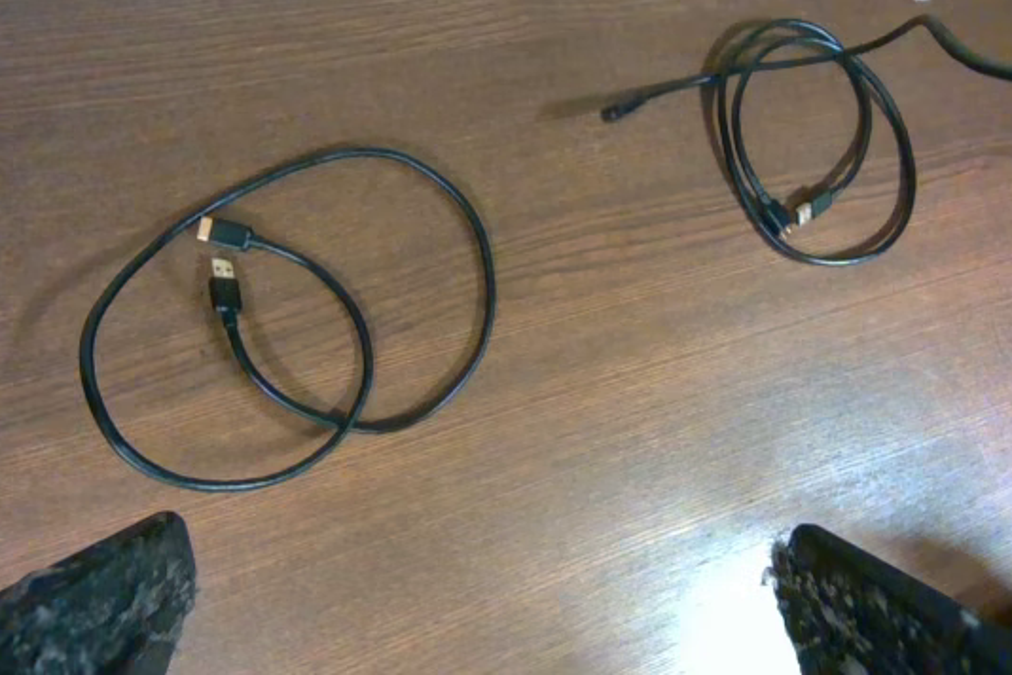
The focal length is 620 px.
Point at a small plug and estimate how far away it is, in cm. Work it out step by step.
Location: (222, 232)
Edge pixels: (200, 227), (251, 240)
Size in the image = sqrt((251 - 200)^2 + (240 - 227)^2) = 53 px
Physical size ≈ 2.8 cm
Distance = focal length * physical size / size in the image = 620 * 2.8 / 53 = 32.8 cm
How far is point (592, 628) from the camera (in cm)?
36.1
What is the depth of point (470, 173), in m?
0.39
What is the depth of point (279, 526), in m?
0.33
